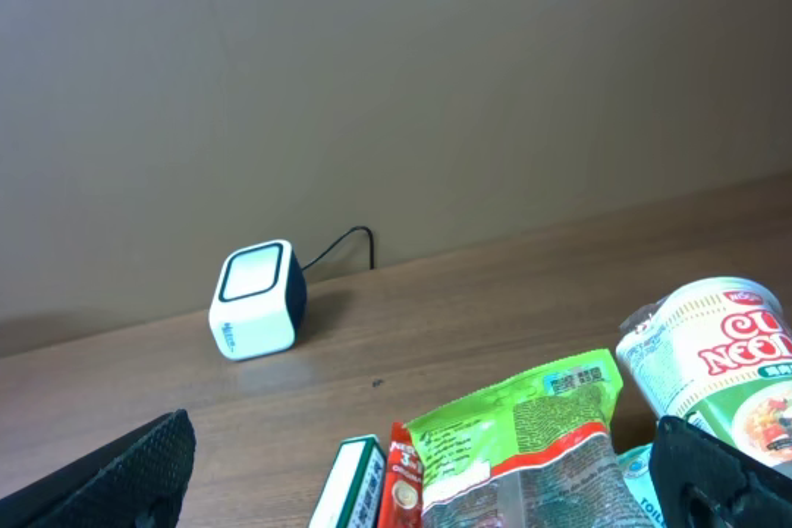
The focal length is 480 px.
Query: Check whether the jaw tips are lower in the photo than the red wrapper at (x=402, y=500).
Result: no
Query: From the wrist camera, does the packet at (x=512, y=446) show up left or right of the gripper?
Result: right
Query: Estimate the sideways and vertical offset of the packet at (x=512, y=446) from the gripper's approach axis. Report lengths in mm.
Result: right 50 millimeters, down 134 millimeters
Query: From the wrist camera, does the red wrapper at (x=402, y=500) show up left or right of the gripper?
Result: left
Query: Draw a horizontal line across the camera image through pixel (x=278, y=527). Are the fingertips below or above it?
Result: above
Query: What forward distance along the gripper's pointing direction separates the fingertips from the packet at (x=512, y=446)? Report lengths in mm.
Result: 129 millimeters
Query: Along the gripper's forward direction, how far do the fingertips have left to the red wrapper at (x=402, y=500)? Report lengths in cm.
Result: 13.0 centimeters
